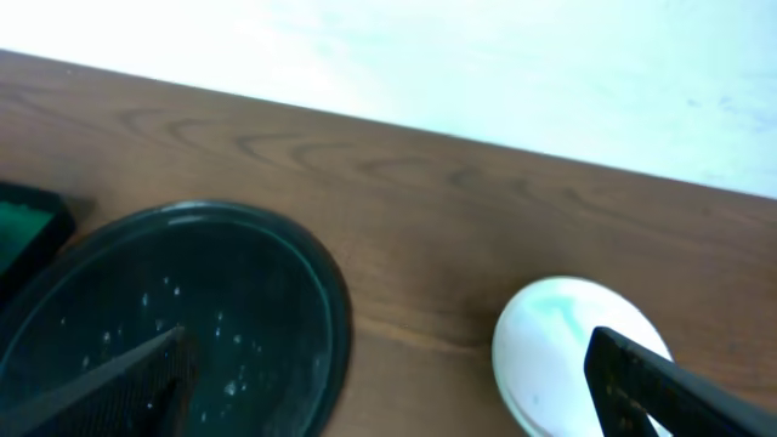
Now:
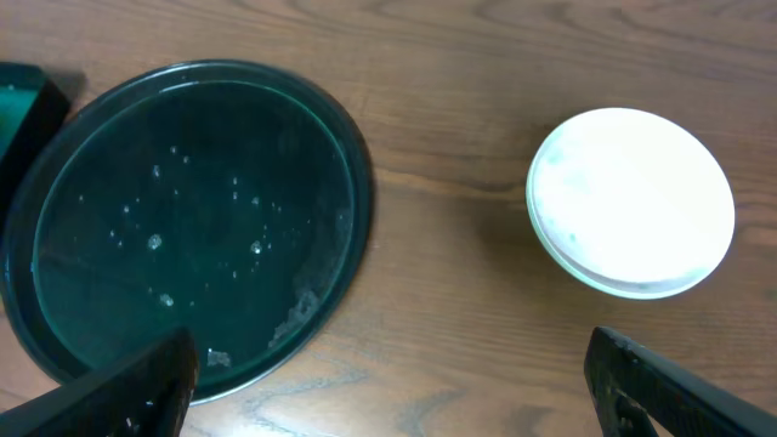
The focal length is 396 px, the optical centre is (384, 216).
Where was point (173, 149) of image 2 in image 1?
[165, 280]
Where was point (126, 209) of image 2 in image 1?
[107, 336]
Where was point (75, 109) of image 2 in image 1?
[82, 232]
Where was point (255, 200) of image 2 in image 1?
[237, 338]
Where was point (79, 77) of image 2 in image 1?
[92, 203]
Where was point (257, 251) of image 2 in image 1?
[231, 393]
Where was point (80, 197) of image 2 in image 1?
[62, 320]
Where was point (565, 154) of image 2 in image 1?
[527, 317]
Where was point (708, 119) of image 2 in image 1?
[649, 291]
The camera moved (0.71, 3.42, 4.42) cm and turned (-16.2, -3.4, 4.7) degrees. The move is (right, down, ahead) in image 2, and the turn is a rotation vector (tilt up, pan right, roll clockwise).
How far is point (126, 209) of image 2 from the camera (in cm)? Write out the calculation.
Match in image 1: (107, 336)
Lens distortion: small
With the camera's turn undone = (107, 336) rotated by (16.2, 3.4, -4.7) degrees = (158, 238)
Parallax in x = 158 - 126 = 32 px
Pixels from centre = 158 - 384 = -226 px
Depth = (focal length × move right - pixels from centre × move ahead) / parallax = (396 × 0.71 - (-226) × 4.42) / 32 = (281.16 - (-998.92)) / 32 = 1280.08 / 32 = 40.0 cm
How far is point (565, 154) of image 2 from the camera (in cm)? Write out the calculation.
Match in image 1: (527, 317)
Lens distortion: small
With the camera's turn undone = (527, 317) rotated by (16.2, 3.4, -4.7) degrees = (553, 191)
Parallax in y = 191 - 154 = 37 px
Pixels from centre = 191 - 216 = -25 px
Depth = (focal length × move down - pixels from centre × move ahead) / parallax = (396 × 3.42 - (-25) × 4.42) / 37 = (1354.32 - (-110.5)) / 37 = 1464.82 / 37 = 39.6 cm
